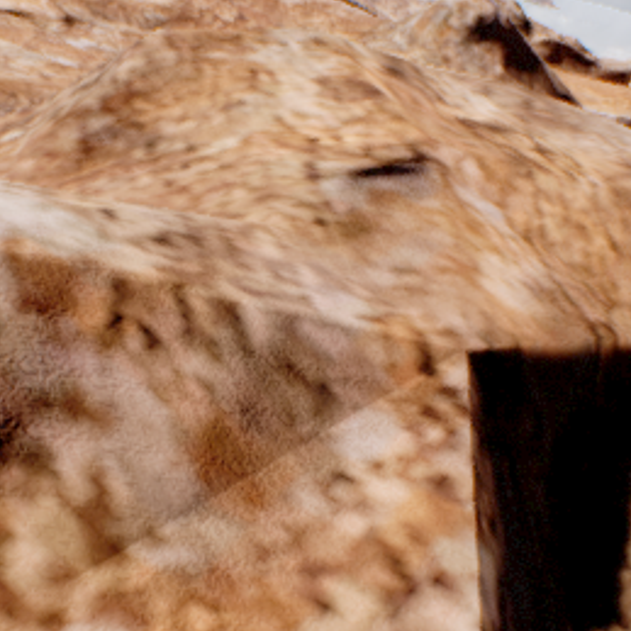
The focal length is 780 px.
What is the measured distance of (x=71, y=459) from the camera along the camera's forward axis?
314 cm

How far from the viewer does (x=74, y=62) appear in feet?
50.3

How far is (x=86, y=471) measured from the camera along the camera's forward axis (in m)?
3.15

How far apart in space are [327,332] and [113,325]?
1107 mm

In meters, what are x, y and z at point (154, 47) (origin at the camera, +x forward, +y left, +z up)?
(7.32, 1.54, 2.48)

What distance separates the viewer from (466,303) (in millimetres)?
4776

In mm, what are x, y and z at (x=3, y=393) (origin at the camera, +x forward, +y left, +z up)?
(3133, 1327, -331)

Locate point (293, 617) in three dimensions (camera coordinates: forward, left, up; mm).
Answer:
(2903, 95, -1152)

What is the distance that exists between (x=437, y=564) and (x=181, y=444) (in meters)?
1.18

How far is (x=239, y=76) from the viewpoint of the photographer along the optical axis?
7.08m

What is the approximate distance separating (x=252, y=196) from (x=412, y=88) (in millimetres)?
3142

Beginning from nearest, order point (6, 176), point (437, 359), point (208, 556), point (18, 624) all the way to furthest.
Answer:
point (18, 624) → point (208, 556) → point (437, 359) → point (6, 176)

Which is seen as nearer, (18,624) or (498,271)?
(18,624)

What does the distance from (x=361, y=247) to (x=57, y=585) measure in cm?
284

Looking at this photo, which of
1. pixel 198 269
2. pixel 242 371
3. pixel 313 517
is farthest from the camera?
pixel 198 269

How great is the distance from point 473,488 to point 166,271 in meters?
1.77

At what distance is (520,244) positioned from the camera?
598cm

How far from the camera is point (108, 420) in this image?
10.8ft

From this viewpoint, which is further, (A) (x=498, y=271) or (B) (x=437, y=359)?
(A) (x=498, y=271)

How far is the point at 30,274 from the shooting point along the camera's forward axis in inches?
135

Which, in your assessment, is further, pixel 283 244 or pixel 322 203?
pixel 322 203

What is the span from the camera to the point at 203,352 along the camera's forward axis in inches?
143

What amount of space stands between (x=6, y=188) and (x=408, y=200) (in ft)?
9.01
